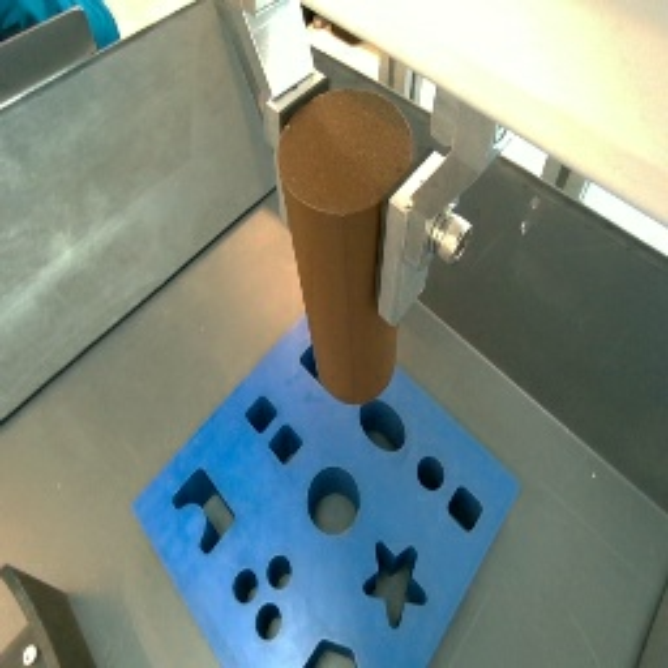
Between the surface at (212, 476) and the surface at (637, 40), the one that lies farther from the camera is the surface at (212, 476).
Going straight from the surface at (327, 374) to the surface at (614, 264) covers 0.256 meters.
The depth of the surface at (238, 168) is 0.568 meters.
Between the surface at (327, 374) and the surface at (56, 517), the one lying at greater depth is the surface at (56, 517).
